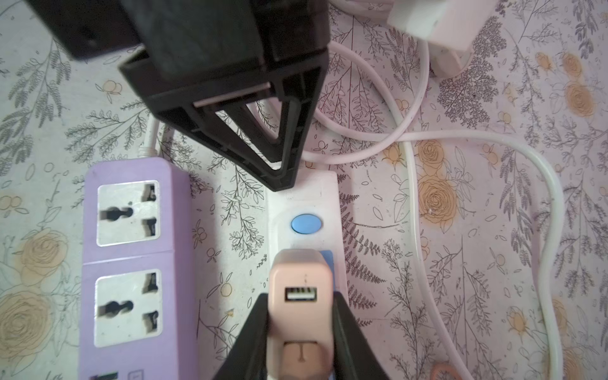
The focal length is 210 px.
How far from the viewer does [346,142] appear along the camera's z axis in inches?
7.44

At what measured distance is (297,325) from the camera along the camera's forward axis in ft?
0.263

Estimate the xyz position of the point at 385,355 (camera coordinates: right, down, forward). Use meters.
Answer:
(0.066, 0.123, 0.164)

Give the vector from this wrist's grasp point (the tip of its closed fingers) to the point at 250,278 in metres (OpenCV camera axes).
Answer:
(-0.037, 0.015, 0.065)

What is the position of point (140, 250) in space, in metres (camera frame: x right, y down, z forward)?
(-0.094, 0.036, 0.125)

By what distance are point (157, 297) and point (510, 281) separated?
0.279 meters

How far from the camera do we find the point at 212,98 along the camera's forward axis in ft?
0.235

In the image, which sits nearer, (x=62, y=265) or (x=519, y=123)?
(x=62, y=265)

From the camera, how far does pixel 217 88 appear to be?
6.8cm

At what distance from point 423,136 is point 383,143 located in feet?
0.132

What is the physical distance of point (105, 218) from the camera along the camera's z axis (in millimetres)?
125

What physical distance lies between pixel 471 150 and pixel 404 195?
8.7 centimetres

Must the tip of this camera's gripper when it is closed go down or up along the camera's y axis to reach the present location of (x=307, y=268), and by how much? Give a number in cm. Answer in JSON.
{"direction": "up", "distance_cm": 2.0}

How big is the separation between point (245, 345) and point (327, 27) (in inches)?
3.71

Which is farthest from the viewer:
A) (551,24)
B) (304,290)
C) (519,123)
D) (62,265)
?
(551,24)

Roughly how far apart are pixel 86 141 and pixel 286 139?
16.4 cm

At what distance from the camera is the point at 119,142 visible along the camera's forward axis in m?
0.162

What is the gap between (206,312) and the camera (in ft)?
0.496

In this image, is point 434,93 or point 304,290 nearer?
point 304,290

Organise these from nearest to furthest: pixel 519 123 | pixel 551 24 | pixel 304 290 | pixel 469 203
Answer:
pixel 304 290 → pixel 469 203 → pixel 519 123 → pixel 551 24

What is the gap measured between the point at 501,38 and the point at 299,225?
0.304m

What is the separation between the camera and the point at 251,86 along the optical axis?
0.070 meters

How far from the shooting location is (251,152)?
10.8 cm

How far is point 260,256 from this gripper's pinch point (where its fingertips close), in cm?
7.4

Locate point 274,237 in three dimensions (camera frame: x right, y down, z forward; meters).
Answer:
(-0.016, 0.031, 0.136)

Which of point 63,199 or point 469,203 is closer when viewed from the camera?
point 63,199

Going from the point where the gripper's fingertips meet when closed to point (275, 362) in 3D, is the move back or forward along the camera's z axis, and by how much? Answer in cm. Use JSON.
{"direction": "back", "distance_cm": 1.8}
